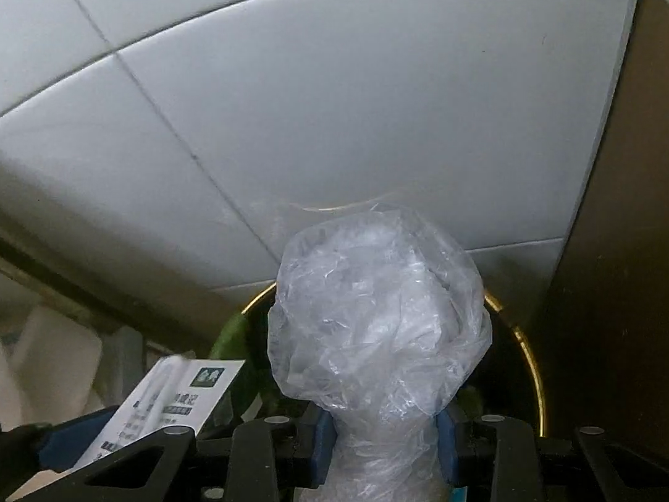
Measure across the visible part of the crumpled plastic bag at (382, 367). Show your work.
Actual span ≈ 6.0 cm
Edges: (271, 367), (475, 367)
Span in pixels = 475 − 271 = 204 px
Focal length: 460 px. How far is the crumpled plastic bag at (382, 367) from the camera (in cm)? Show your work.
Distance = focal length × actual span ÷ span in pixels = 460 × 6.0 ÷ 204 = 13.5 cm
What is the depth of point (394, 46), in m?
0.180
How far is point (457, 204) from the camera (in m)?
0.292
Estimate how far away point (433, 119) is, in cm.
22.3
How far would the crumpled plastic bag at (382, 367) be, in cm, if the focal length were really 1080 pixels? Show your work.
Distance = focal length × actual span ÷ span in pixels = 1080 × 6.0 ÷ 204 = 31.8 cm
